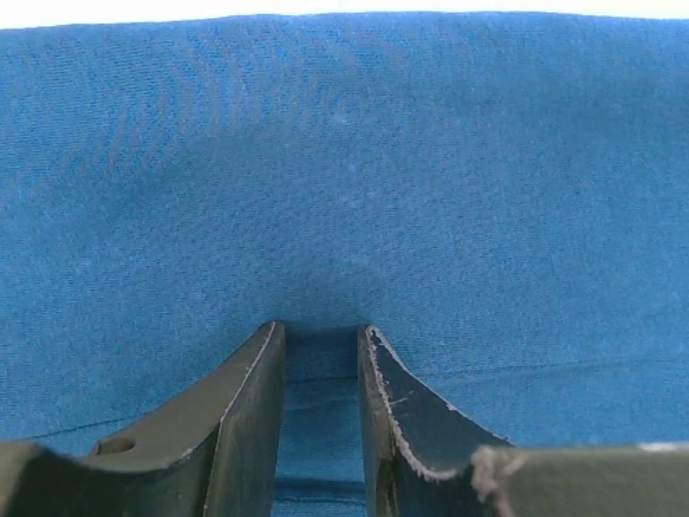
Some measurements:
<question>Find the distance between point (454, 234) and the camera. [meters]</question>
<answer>0.147 meters</answer>
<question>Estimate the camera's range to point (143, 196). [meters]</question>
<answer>0.137 meters</answer>
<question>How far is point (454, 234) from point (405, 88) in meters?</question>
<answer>0.041 meters</answer>
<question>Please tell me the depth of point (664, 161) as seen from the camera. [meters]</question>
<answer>0.146 meters</answer>
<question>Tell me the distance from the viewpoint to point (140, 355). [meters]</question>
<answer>0.145 meters</answer>
